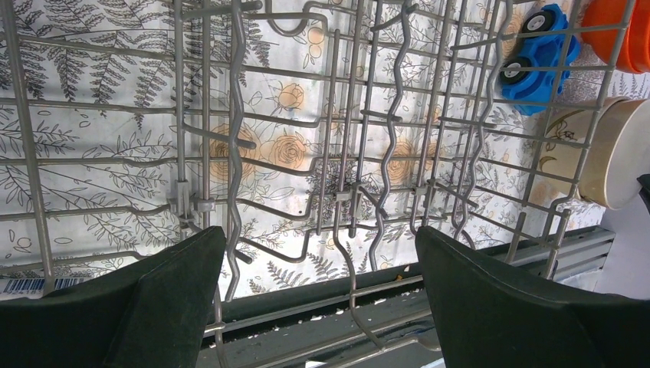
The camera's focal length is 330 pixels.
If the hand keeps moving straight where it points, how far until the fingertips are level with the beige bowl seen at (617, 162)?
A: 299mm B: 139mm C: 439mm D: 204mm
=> B
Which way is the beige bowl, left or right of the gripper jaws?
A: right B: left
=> A
